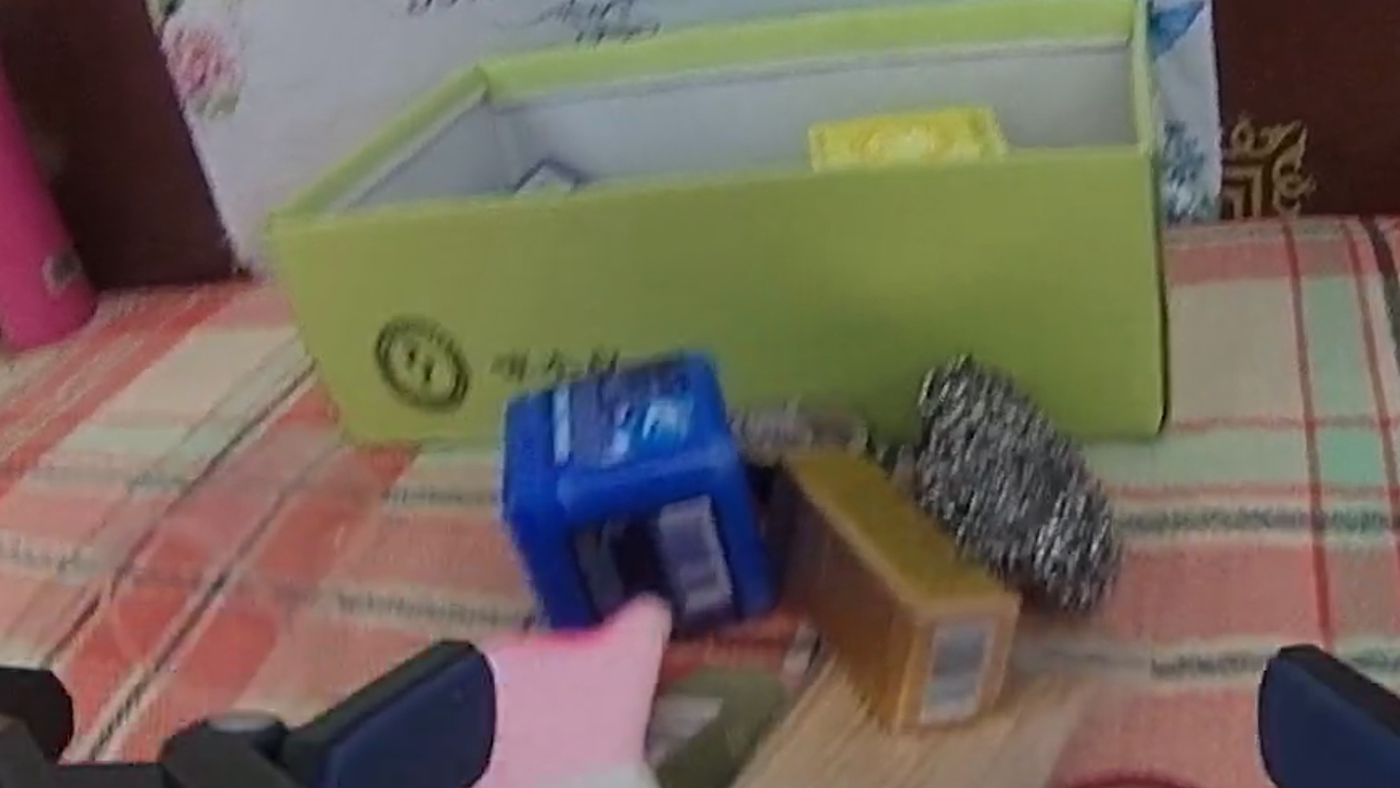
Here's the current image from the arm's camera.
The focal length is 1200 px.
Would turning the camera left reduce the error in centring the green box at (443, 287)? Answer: Yes
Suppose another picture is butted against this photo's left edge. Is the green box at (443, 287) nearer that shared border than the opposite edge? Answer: Yes
